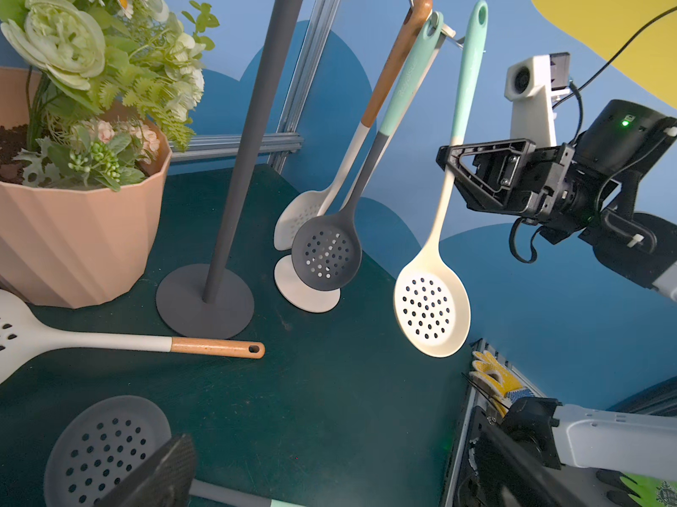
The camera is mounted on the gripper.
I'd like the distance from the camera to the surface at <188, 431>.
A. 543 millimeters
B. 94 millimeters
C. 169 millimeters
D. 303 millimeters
D.
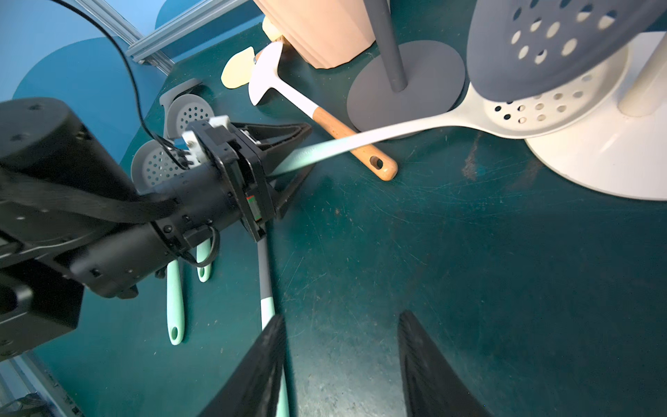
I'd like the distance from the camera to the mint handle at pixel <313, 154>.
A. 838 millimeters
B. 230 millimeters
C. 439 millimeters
B.
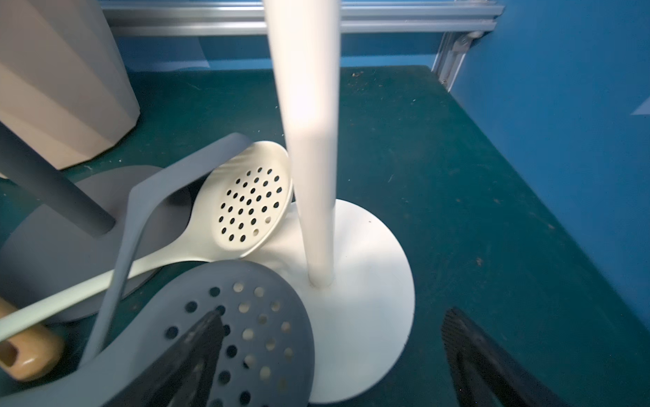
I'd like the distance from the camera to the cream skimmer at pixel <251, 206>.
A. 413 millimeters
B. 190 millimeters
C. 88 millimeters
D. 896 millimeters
B.
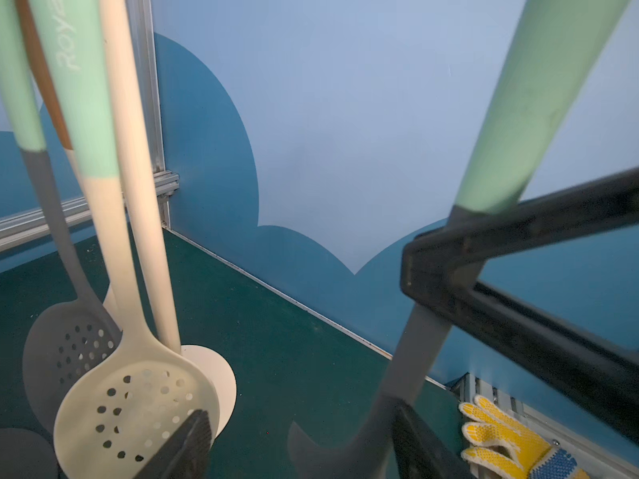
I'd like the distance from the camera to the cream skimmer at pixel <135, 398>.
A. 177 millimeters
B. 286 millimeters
A.
